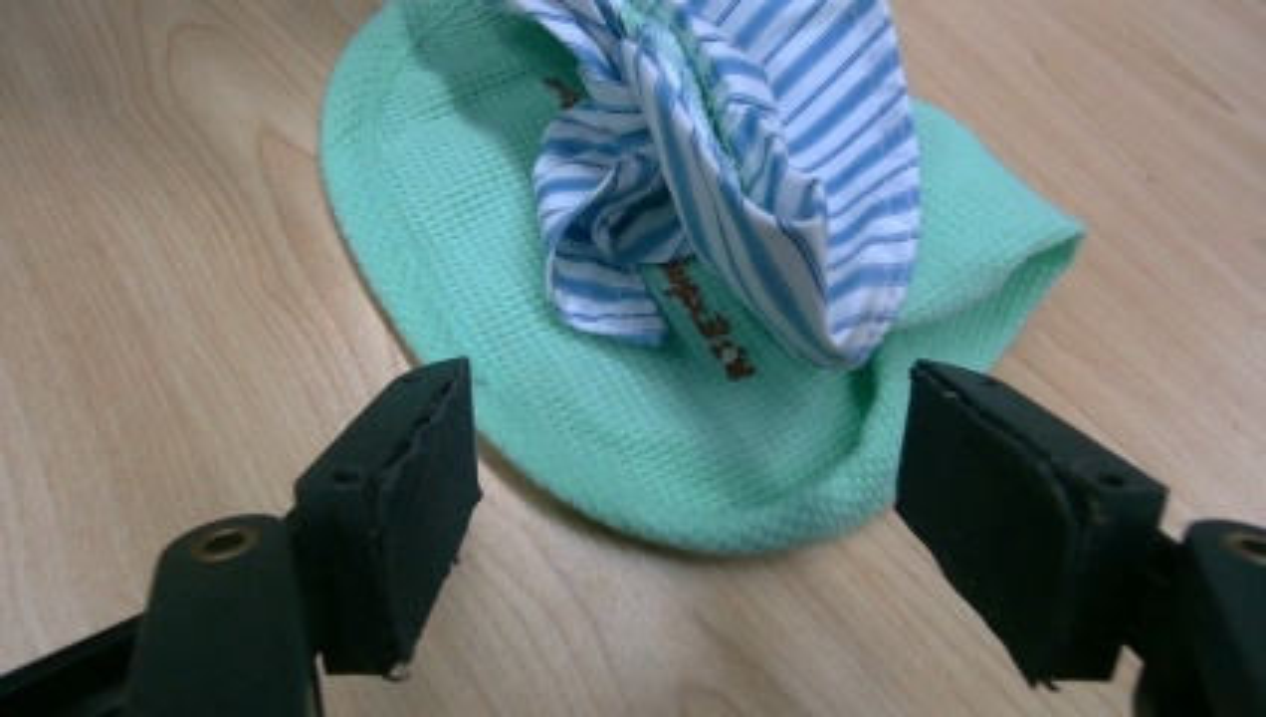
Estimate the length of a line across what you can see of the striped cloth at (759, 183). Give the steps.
Real size: about 8.0 cm
Opposite edges: (535, 183), (918, 183)
Apparent size = 918 - 535 = 383 px
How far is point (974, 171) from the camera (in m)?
0.156
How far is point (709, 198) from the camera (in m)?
0.112
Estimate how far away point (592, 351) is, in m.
0.139
